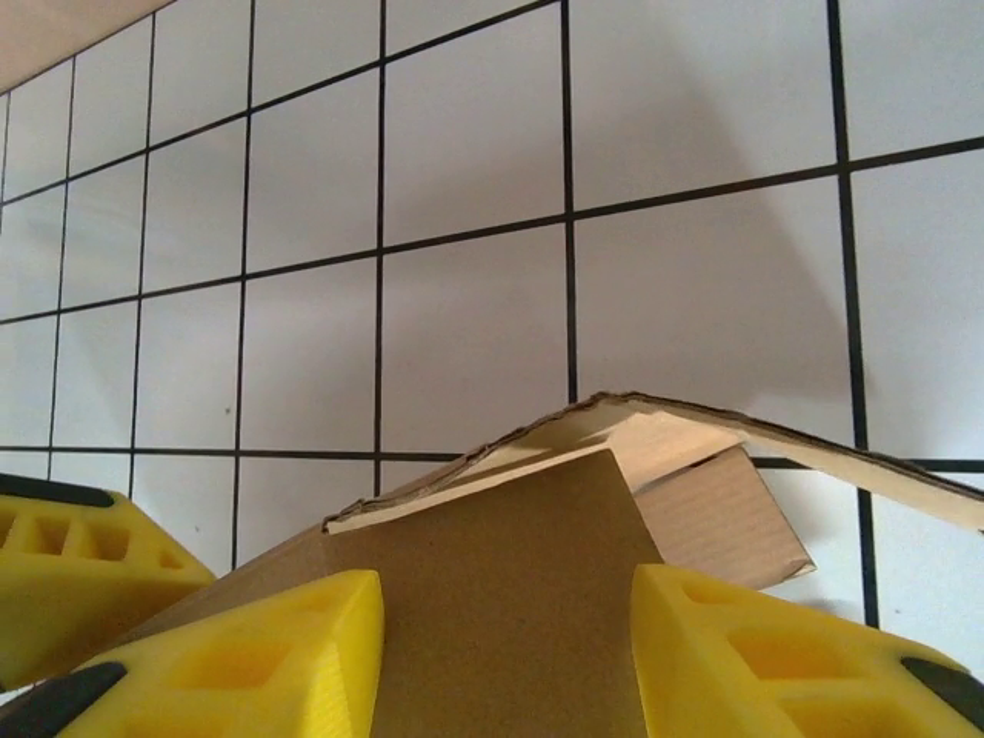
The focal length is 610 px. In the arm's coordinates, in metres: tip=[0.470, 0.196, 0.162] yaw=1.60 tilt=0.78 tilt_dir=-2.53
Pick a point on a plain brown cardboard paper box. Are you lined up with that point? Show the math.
Plain brown cardboard paper box: pixel (508, 552)
Spot straight below the gripper: (526, 591)
Error right in the image: about -0.005 m
Error up in the image: about 0.005 m
Image right, in the arm's axes = (cos(yaw), sin(yaw)) = (cos(1.60), sin(1.60)) = (-0.029, 1.000)
Image up, in the arm's axes = (-sin(yaw), cos(yaw)) = (-1.000, -0.029)
Move = error right * image right + error up * image up = -0.005 * (-0.029, 1.000) + 0.005 * (-1.000, -0.029) = (-0.005, -0.005) m
Goal = tip + move = (0.470, 0.196) + (-0.005, -0.005) = (0.465, 0.191) m
Distance to move = sqrt((-0.005)^2 + (-0.005)^2) = 0.007 m
Lined up (within 0.02 m)? 0.007 < 0.02, so yes
